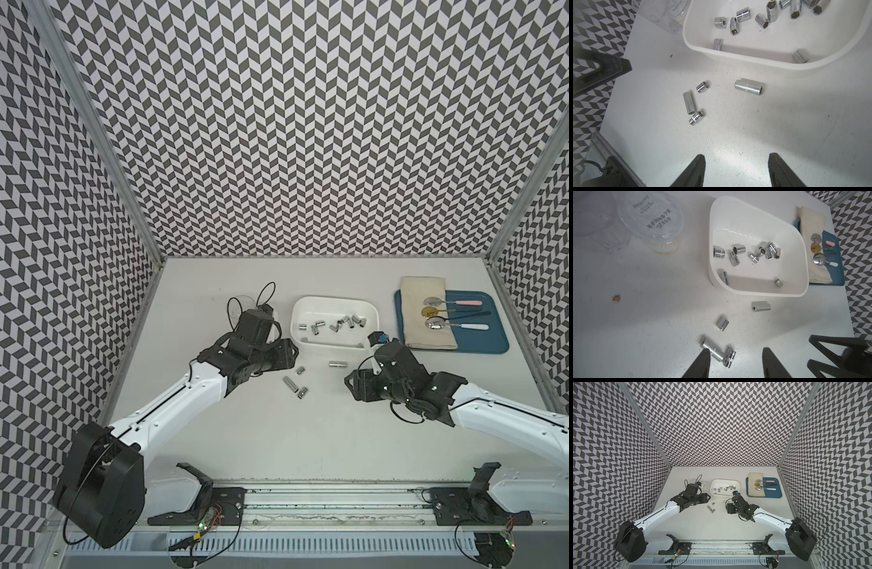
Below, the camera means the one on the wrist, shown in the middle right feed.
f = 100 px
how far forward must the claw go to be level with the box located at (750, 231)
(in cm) 24.2
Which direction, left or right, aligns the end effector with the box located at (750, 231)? right
